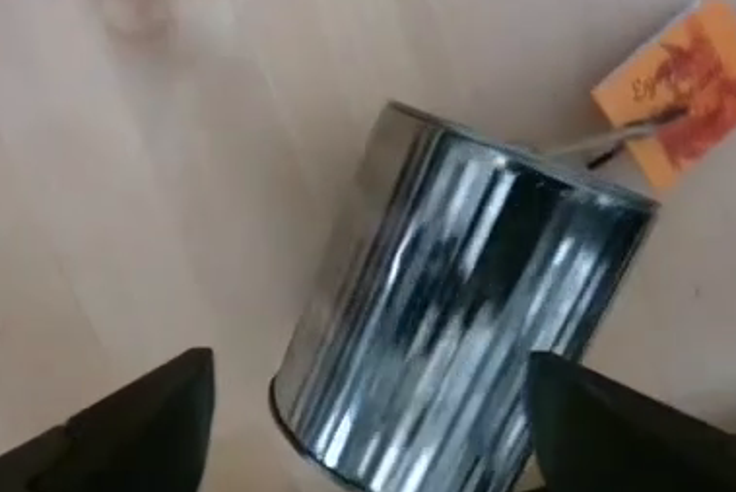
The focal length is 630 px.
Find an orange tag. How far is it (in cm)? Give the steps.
Pixel: (698, 72)
Endpoints: (647, 44), (725, 133)
Apparent size = sqrt((725 - 647)^2 + (133 - 44)^2) = 118 px
Physical size ≈ 3.7 cm
Distance from the camera = focal length * physical size / apparent size = 630 * 3.7 / 118 = 19.8 cm
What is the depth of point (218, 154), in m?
0.213
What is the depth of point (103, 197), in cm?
22.0
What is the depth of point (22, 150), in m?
0.218
